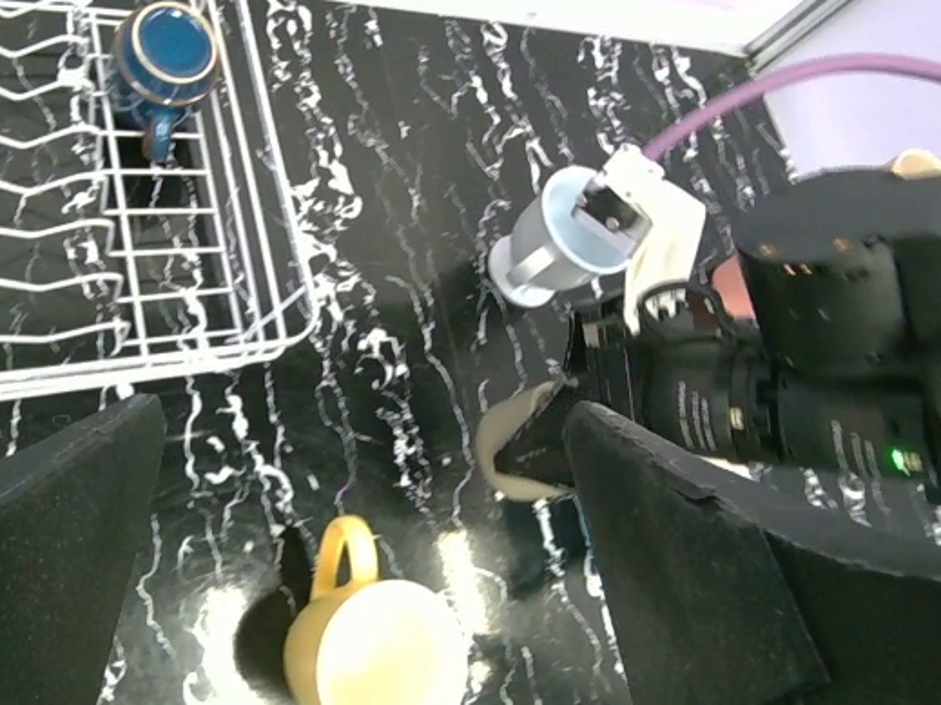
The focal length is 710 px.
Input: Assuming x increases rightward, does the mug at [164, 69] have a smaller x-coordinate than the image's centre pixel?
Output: Yes.
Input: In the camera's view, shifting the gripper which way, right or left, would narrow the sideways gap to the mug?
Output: Left.
